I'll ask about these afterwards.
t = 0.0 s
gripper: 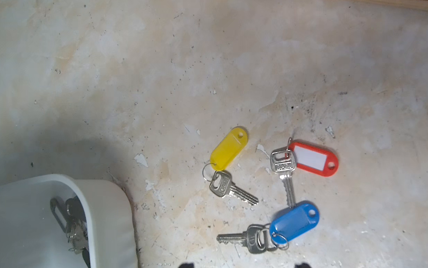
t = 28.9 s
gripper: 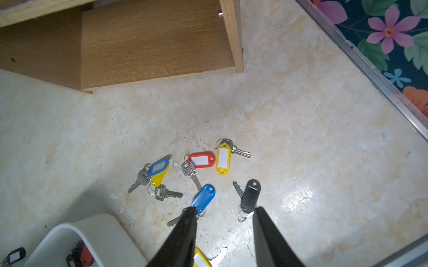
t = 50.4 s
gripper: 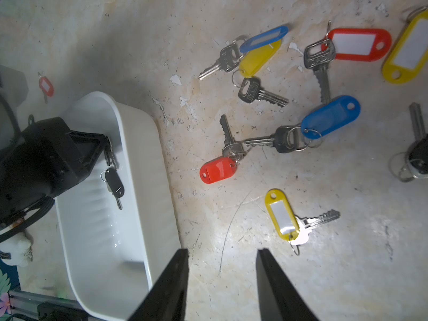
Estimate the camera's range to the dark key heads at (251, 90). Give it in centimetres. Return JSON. {"answer_cm": 18.7}
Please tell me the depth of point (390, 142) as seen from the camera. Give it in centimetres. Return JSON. {"answer_cm": 14.2}
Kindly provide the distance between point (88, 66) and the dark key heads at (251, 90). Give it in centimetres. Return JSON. {"answer_cm": 29.4}
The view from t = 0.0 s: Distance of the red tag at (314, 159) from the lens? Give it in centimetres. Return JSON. {"answer_cm": 20.6}
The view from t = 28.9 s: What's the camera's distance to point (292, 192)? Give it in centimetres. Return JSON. {"answer_cm": 22.7}
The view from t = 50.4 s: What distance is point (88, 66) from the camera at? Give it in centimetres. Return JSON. {"answer_cm": 30.7}
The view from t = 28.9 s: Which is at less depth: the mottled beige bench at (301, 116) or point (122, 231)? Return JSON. {"answer": "mottled beige bench at (301, 116)"}
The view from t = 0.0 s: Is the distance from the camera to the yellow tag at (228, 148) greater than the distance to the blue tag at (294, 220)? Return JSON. {"answer": true}
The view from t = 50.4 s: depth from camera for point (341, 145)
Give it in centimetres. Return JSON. {"answer_cm": 15.7}
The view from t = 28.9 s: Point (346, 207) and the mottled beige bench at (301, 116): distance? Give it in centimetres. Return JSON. {"answer_cm": 13.5}
